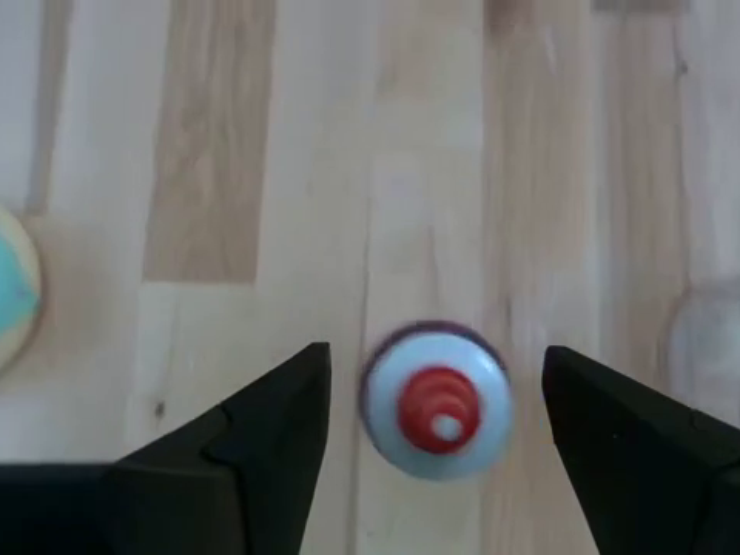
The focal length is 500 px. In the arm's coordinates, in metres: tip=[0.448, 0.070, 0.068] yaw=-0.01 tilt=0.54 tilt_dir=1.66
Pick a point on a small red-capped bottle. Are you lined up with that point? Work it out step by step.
Small red-capped bottle: at (435, 406)
Going straight down, the gripper lands at: (441, 365)
Offset right in the image ≈ -0.002 m
Offset up in the image ≈ -0.007 m
Image right, in the arm's axes = (cos(yaw), sin(yaw)) = (cos(-0.01), sin(-0.01)) = (1.000, -0.010)
Image up, in the arm's axes = (-sin(yaw), cos(yaw)) = (0.010, 1.000)
Move = offset right × image right + offset up × image up = -0.002 × (1.000, -0.010) + (-0.007) × (0.010, 1.000) = (-0.002, -0.007) m
Target = tip + move = (0.448, 0.070) + (-0.002, -0.007) = (0.446, 0.063) m
Distance to move = √((-0.002)² + (-0.007)²) = 0.007 m
Lined up (within 0.02 m)? 0.007 < 0.02, so yes
